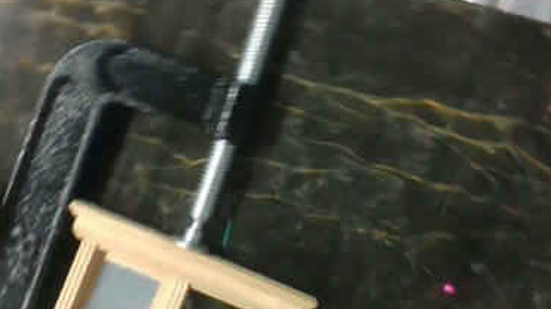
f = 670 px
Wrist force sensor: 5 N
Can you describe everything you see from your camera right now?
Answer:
A black, rough-textured C-clamp with a silver threaded rod lies over a dark, marble-look surface with golden veins. At the bottom is part of a light wooden frame-like object with a pale grey panel. The picture is slightly blurry, and there is a small bright pink spot near the lower right.
Give the depth of pixel (x=227, y=189) relative to the camera. Measure in centimeters. Just the number.
Answer:
40.9
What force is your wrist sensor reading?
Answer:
My wrist force sensor reads 5 N.
Estimate the distance from the camera to the threaded metal rod at (x=257, y=33). Measure in centimeters. Just the number.
Answer:
38.8
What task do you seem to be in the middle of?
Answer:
Unclear, perhaps handling a small wooden frame-like piece
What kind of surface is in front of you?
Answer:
A dark, marble-look surface with golden veins
